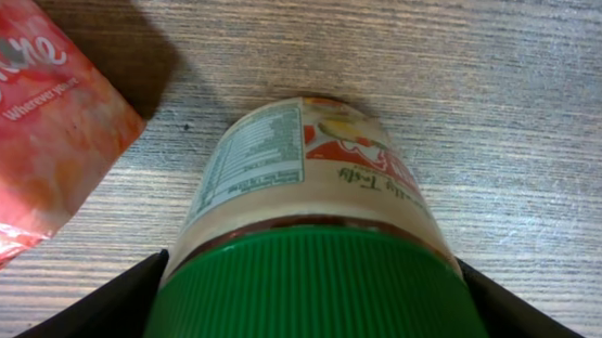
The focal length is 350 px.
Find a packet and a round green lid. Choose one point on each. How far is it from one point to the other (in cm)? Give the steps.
Packet: pixel (50, 125), depth: about 7.6 cm
Round green lid: pixel (320, 282), depth: about 5.7 cm
Offset across the image: about 6.4 cm
Depth offset = 7.6 - 5.7 = 1.9 cm
Total distance = sqrt(offset across the image^2 + depth offset^2) = sqrt(6.4^2 + 1.9^2) = 6.7 cm
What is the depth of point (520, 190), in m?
0.132
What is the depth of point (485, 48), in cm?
10.6
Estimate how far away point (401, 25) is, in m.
0.103
